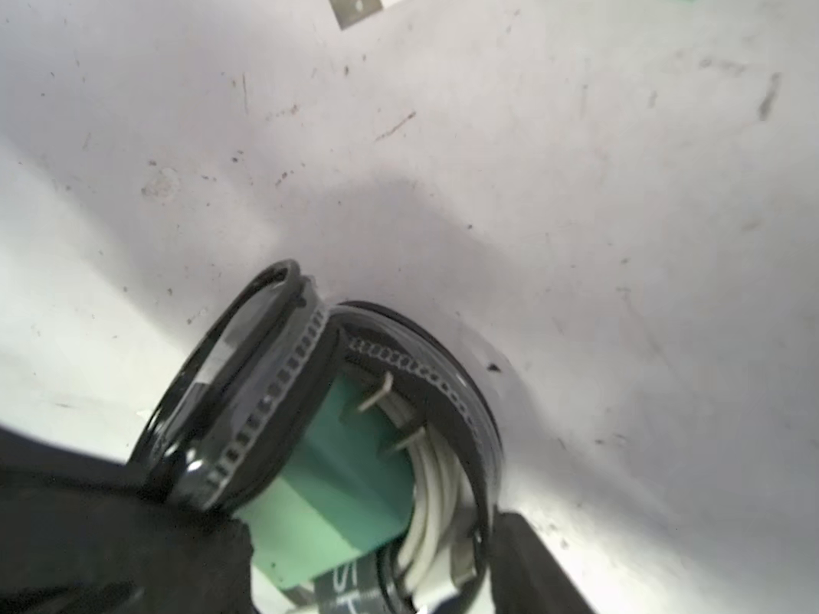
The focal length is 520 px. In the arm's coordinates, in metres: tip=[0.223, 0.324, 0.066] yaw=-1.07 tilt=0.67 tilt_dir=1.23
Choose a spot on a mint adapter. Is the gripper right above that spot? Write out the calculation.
Mint adapter: at (330, 501)
Spot straight below the gripper: (418, 493)
Offset right in the picture ~ -0.015 m
Offset up in the picture ~ 0.000 m
Picture right, in the arm's axes = (cos(yaw), sin(yaw)) = (cos(-1.07), sin(-1.07)) = (0.480, -0.877)
Picture up, in the arm's axes = (-sin(yaw), cos(yaw)) = (0.877, 0.480)
Move = offset right * picture right + offset up * picture up = -0.015 * (0.480, -0.877) + 0.000 * (0.877, 0.480) = (-0.007, 0.013) m
Goal = tip + move = (0.223, 0.324) + (-0.007, 0.013) = (0.216, 0.337) m
Length of the move = sqrt((-0.007)**2 + 0.013**2) = 0.015 m
Lined up (within 0.02 m)? 0.015 < 0.02, so yes
